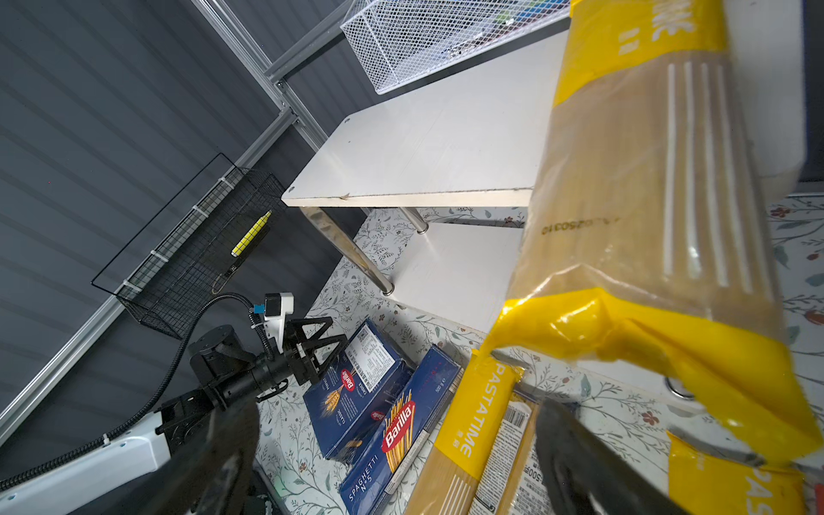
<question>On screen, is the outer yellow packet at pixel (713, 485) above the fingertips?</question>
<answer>No</answer>
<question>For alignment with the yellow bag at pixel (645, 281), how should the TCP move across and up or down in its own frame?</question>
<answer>Right by 7.7 cm, up by 4.0 cm</answer>
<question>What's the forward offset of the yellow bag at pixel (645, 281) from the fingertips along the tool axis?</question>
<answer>Around 1.3 cm</answer>
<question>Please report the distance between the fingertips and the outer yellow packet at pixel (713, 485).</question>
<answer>Around 39.8 cm</answer>
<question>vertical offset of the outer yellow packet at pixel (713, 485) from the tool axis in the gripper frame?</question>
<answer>Down by 23.0 cm</answer>
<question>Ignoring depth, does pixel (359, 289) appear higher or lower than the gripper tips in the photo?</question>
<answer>Higher</answer>
